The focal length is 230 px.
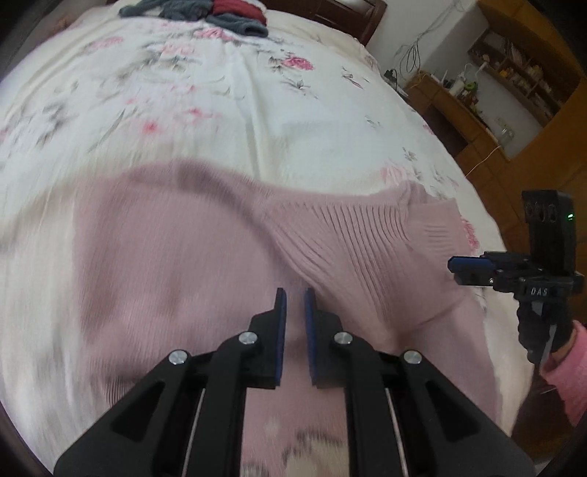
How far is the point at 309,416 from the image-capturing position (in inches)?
4.83

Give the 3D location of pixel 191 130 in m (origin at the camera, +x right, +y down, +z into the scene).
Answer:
(-0.116, -0.124, 0.210)

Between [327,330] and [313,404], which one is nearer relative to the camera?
[327,330]

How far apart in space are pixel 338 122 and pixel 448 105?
5.812 feet

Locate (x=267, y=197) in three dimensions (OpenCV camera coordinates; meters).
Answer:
(-0.024, -0.038, 0.190)

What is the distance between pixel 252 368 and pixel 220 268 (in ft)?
0.33

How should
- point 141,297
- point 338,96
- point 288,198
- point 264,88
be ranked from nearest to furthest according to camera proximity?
1. point 141,297
2. point 288,198
3. point 264,88
4. point 338,96

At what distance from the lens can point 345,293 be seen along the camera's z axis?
0.17 m

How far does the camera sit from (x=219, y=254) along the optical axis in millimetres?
161

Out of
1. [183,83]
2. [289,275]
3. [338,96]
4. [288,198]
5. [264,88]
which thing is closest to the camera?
[289,275]

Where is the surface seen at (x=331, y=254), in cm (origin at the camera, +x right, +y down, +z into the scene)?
(2.8, 1.0, 17.5)

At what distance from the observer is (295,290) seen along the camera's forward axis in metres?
0.16

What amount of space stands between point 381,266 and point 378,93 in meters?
0.67

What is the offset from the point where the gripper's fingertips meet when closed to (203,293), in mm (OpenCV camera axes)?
(-62, 1, 11)

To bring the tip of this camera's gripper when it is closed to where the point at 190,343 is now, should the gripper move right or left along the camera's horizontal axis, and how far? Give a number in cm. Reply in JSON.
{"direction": "left", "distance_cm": 6.6}

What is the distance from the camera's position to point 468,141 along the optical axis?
1204mm

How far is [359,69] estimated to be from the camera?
0.70 meters

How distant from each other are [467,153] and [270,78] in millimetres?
1640

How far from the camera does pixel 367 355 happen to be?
0.07 m

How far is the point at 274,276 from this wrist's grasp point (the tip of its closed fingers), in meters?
0.04

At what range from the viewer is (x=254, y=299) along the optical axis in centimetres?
15.3

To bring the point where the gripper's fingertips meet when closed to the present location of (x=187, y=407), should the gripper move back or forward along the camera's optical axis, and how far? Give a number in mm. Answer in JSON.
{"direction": "back", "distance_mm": 78}

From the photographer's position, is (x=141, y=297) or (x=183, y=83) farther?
(x=183, y=83)

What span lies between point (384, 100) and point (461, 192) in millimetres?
369

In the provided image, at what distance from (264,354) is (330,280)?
0.317ft

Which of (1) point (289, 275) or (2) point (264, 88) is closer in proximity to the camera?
(1) point (289, 275)

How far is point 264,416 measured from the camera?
0.371ft
